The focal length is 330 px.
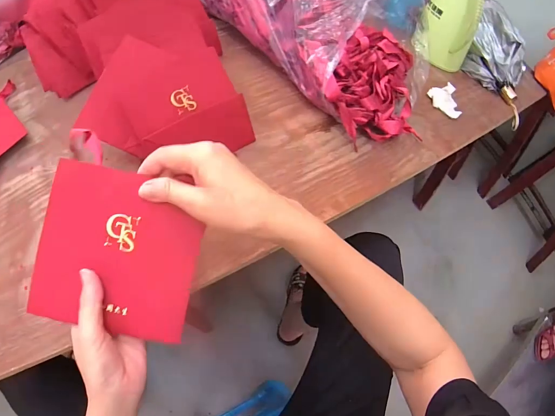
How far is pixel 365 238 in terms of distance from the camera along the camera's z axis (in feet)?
1.608

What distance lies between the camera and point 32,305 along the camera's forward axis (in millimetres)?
209

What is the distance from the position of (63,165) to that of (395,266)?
45.9cm

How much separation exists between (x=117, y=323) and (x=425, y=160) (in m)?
0.480

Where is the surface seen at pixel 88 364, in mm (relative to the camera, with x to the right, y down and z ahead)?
(-143, 121, 206)

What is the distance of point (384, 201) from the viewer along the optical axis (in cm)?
112.1

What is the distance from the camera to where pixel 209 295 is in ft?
2.645

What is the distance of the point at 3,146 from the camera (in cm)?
35.5

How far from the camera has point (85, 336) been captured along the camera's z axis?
21.0cm

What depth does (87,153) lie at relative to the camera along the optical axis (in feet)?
0.833

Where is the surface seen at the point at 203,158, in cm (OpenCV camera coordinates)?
(-5.5, -3.8, 24.5)

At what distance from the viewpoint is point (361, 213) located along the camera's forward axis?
3.602 ft

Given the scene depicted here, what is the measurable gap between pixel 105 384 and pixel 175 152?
195 millimetres

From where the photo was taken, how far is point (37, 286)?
0.215 meters

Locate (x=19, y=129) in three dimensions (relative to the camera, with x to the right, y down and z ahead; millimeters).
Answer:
(-372, -129, 374)

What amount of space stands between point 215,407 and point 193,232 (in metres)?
0.641
